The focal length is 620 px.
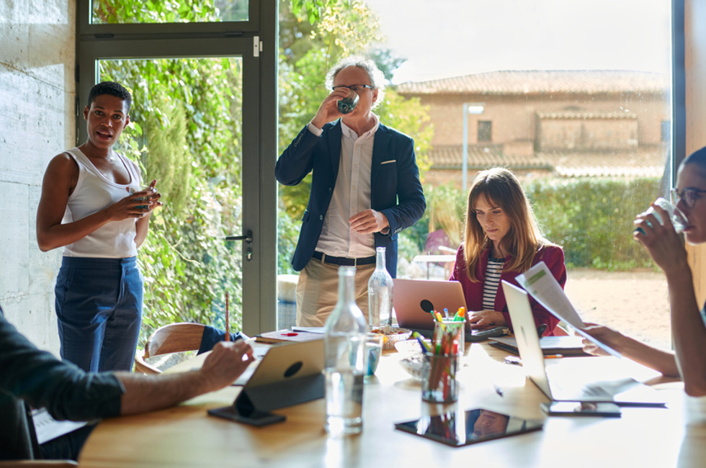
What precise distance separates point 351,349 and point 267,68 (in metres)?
2.73

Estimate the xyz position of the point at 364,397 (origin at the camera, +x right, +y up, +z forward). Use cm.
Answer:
(3, -35, 135)

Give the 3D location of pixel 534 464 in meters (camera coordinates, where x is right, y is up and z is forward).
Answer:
(0.28, -0.36, 0.96)

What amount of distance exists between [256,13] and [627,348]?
278 centimetres

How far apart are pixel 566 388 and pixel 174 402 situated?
33.1 inches

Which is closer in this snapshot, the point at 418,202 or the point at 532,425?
the point at 532,425

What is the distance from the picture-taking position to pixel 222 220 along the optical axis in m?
3.62

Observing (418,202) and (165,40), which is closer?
(418,202)

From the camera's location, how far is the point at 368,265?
113 inches

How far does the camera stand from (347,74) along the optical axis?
286 cm

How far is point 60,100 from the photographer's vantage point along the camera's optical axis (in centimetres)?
343

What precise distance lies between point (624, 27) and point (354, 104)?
1818mm

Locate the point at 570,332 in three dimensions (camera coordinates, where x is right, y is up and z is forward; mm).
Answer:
(1166, -526, 3332)

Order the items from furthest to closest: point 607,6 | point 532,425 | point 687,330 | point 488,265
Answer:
1. point 607,6
2. point 488,265
3. point 687,330
4. point 532,425

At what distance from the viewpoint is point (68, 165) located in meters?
2.47

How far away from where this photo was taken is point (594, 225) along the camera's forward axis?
11.9ft

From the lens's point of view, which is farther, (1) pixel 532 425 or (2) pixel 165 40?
(2) pixel 165 40

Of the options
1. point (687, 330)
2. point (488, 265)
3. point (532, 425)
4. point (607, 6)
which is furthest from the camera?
point (607, 6)

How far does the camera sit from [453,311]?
1993 millimetres

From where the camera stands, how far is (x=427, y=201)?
3717 millimetres

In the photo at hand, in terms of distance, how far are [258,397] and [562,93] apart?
3.03m

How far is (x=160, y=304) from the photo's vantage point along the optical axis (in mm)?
3641

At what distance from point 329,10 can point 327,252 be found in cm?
160
